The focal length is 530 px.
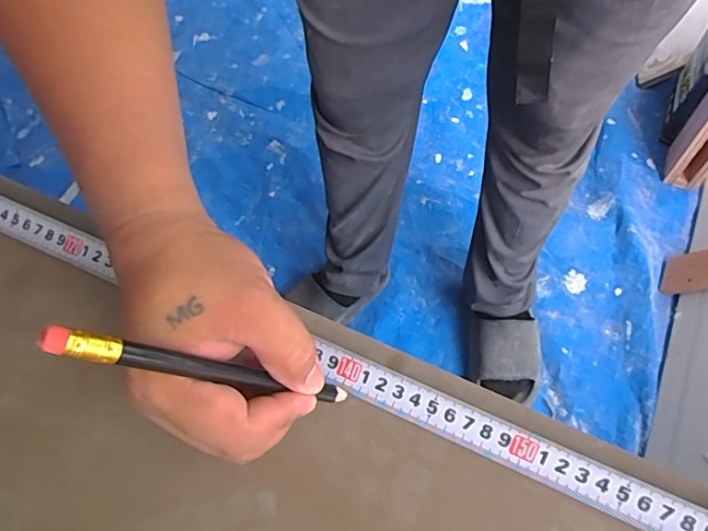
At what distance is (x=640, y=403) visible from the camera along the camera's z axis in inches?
34.05

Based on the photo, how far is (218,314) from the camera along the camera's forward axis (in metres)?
0.22

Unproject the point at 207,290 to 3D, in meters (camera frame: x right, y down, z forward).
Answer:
(-0.061, 0.011, 0.223)

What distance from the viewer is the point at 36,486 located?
280 mm

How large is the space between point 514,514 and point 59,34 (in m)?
0.31

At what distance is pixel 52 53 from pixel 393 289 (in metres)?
0.80

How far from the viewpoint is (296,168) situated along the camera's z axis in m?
1.13

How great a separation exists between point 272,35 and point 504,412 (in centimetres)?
126.2

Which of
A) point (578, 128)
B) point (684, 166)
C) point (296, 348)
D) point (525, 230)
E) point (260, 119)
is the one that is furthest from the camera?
point (260, 119)

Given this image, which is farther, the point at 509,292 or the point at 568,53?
the point at 509,292

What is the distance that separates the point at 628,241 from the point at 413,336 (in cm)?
43.7

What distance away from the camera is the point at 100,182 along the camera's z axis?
0.24 metres

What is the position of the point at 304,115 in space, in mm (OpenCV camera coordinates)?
(-111, -338, 1200)

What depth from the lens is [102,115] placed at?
238mm

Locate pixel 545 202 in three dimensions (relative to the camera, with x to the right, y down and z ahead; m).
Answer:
(0.251, -0.083, 0.695)

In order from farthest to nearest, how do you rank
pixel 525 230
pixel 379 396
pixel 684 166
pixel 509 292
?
1. pixel 684 166
2. pixel 509 292
3. pixel 525 230
4. pixel 379 396

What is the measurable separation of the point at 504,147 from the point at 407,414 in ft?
1.48

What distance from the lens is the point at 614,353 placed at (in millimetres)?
918

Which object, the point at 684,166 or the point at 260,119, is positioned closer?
the point at 684,166

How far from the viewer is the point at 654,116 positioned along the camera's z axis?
111.2 centimetres

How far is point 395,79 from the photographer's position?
1.851ft

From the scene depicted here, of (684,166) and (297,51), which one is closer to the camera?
(684,166)

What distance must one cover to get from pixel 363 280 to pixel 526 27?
521 millimetres
